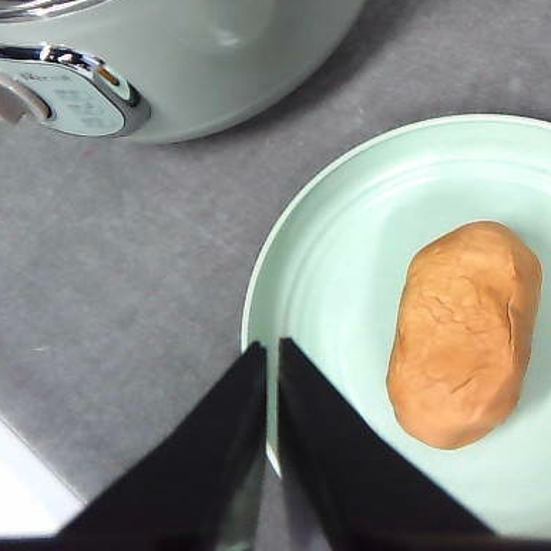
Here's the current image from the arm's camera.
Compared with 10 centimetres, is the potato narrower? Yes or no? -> yes
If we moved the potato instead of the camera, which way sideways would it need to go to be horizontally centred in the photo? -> left
